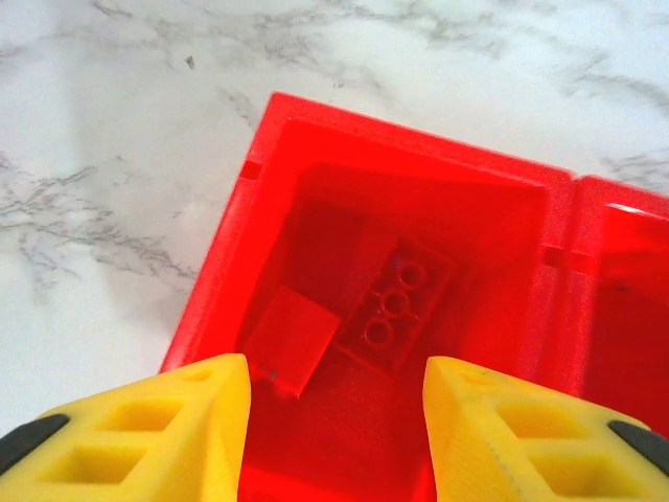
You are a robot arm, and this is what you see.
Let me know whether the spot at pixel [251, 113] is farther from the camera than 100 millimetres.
Yep
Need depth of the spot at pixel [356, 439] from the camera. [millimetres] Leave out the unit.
197
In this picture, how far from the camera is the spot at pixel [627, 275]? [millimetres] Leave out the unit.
199
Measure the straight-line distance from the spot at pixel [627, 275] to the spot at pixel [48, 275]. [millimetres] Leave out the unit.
302
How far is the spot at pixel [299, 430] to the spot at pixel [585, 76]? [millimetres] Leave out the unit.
264
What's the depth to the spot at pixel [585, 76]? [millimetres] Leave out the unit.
250
